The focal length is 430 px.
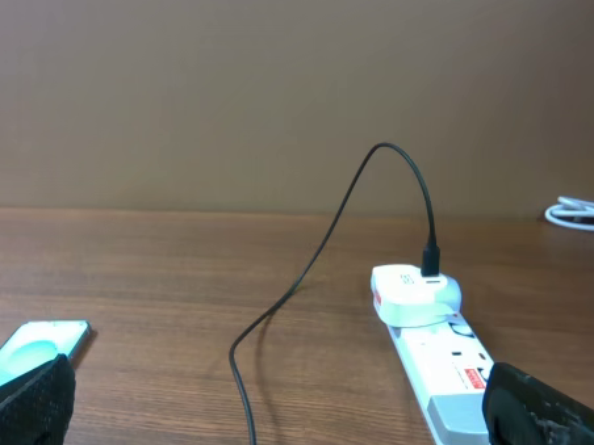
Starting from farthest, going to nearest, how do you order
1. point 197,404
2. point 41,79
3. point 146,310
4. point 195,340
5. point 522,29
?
1. point 41,79
2. point 522,29
3. point 146,310
4. point 195,340
5. point 197,404

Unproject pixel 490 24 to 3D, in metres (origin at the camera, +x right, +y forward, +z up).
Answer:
(0.234, 0.524, 0.240)

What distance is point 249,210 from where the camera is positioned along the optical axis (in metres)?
0.653

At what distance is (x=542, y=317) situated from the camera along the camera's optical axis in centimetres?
41.6

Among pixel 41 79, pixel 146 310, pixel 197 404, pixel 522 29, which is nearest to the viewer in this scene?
pixel 197 404

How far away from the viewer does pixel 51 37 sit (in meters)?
0.562

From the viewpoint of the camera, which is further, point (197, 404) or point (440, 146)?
point (440, 146)

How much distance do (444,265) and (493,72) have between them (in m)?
0.256

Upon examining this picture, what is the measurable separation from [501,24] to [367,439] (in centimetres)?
49.4

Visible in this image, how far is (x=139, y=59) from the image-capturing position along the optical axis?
1.863ft

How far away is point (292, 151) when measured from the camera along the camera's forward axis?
61.0cm

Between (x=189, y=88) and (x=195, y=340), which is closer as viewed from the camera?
(x=195, y=340)

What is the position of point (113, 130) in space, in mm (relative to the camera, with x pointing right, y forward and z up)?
(-269, 613, 135)

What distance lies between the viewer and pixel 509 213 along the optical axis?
628mm

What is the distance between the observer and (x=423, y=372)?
0.318 meters

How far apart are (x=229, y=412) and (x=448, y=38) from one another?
49.2cm

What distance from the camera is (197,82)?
57.6cm

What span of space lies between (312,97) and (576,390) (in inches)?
16.94

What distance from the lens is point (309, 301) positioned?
1.441ft

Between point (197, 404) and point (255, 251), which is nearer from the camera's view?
point (197, 404)

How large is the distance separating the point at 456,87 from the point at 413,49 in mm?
76

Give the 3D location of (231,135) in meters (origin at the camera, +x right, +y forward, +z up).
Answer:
(-0.093, 0.605, 0.123)

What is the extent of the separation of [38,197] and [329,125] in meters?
0.476
